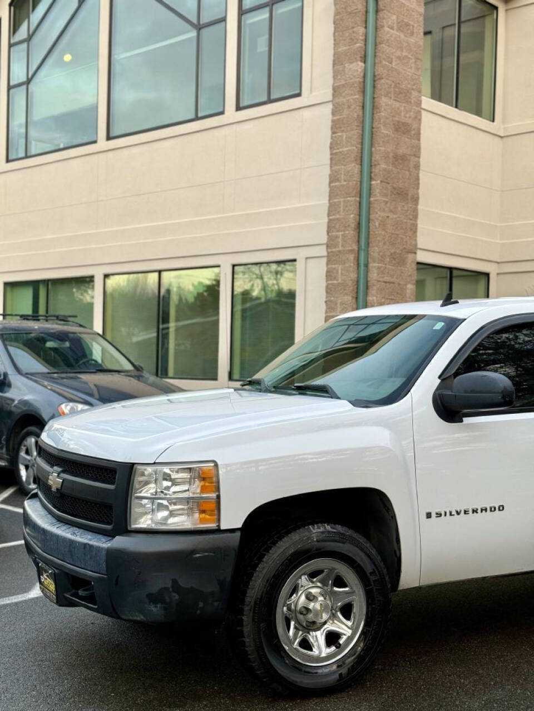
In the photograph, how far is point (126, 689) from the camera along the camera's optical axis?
13.0 feet

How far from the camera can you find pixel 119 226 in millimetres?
17266

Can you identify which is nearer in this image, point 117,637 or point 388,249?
point 117,637

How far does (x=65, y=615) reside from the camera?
505 cm

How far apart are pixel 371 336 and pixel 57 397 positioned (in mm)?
4747

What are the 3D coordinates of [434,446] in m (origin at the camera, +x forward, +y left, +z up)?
(4.10, -0.80, -0.43)

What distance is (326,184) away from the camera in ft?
45.4

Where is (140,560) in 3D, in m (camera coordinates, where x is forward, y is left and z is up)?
(3.58, 0.53, -0.86)

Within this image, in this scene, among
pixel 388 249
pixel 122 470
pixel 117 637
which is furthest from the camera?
pixel 388 249

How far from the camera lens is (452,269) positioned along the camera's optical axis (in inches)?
613

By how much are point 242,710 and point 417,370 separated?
178 cm

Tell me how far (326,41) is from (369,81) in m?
1.18

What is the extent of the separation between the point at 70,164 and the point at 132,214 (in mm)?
2448

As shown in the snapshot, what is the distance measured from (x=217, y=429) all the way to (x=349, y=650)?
3.88ft

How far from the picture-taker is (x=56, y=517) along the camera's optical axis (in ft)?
13.6

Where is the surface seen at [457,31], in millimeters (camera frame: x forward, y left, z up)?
(15344, -3409, 5807)

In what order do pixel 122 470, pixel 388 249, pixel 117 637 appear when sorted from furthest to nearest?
pixel 388 249
pixel 117 637
pixel 122 470

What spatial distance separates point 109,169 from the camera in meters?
17.5

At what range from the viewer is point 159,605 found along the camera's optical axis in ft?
11.8

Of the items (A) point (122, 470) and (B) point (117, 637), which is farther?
(B) point (117, 637)

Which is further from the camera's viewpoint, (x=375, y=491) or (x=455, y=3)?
(x=455, y=3)

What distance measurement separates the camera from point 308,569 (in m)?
3.82

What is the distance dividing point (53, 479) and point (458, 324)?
2.18 meters
